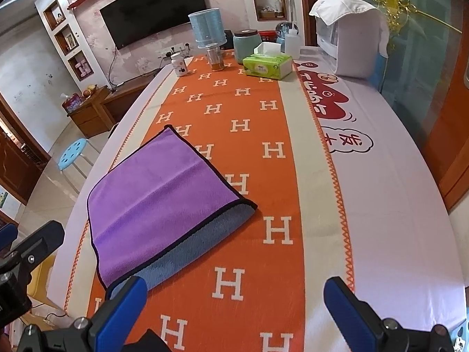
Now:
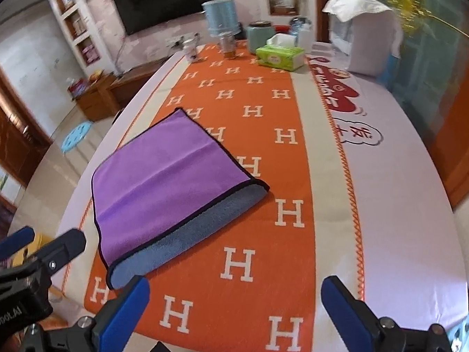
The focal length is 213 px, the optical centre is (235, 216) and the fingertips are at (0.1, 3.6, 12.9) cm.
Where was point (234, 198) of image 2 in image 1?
[222, 218]
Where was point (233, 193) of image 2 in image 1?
[221, 214]
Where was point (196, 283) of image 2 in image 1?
[189, 303]
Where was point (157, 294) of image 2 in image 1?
[153, 314]
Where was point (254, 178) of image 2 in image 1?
[241, 197]
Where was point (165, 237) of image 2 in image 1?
[157, 259]
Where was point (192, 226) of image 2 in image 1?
[182, 249]
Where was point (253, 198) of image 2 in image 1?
[241, 217]
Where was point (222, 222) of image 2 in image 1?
[211, 243]
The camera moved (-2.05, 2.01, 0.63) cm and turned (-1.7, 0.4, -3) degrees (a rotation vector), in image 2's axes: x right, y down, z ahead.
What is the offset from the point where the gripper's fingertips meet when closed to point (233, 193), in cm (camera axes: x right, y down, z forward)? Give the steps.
Same point in image 1: (221, 214)
Lens distortion: small
With the camera's turn undone = (221, 214) rotated by (1.7, -0.4, 3) degrees = (220, 207)
Disparity in y = 207 - 193 = 14 px
Pixels from centre = 207 - 216 = -9 px
Depth = (focal length * move down - pixels from centre * move ahead) / disparity = (213 * 2.01 - (-9) * 0.63) / 14 = (428.13 - (-5.67)) / 14 = 433.8 / 14 = 31.0 cm
Right of the camera = (x - centre x) * depth / focal length = (233 - 235) * 31.0 / 213 = -0.3 cm
Down from the camera = (y - centre y) * depth / focal length = (193 - 216) * 31.0 / 213 = -3.3 cm
Offset = (right, down, depth) - fingertips = (-0.3, -3.3, 31.0) - (0.1, 3.6, 12.9) = (-0.4, -6.9, 18.1) cm
Would closing now pinch that exact spot? no
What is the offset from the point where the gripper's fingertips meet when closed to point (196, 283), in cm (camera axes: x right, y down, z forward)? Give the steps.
Same point in image 1: (189, 303)
Lens distortion: too large to triangulate
Depth: about 28.3 cm
Right of the camera: about -5.5 cm
Down from the camera: about 9.4 cm
Offset = (right, down, depth) - fingertips = (-5.5, 9.4, 28.3) - (0.1, 3.6, 12.9) = (-5.6, 5.8, 15.4) cm
Would closing now pinch that exact spot? no
